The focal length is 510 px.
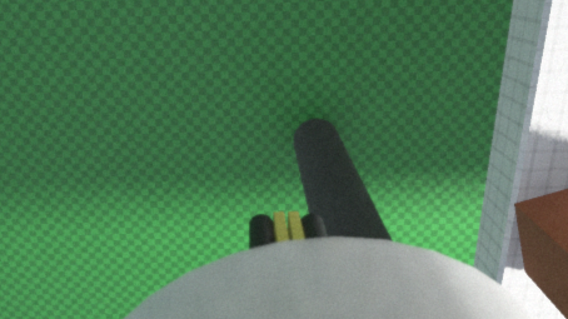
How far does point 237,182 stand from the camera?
40.39 inches

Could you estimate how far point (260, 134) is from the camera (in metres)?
0.99

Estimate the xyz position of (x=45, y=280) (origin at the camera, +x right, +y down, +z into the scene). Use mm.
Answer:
(-526, 268, 1084)

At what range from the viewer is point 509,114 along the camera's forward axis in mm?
243

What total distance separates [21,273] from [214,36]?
2.193ft

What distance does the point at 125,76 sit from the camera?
0.94 metres

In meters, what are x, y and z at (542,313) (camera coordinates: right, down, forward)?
(0.132, 0.079, 0.267)

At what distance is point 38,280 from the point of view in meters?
1.08

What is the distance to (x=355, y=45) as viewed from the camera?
0.94m

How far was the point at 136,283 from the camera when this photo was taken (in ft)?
3.60

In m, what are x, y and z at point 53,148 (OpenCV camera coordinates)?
(-0.457, -0.022, 0.977)

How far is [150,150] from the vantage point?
991 mm

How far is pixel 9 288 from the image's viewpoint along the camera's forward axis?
1.09 meters
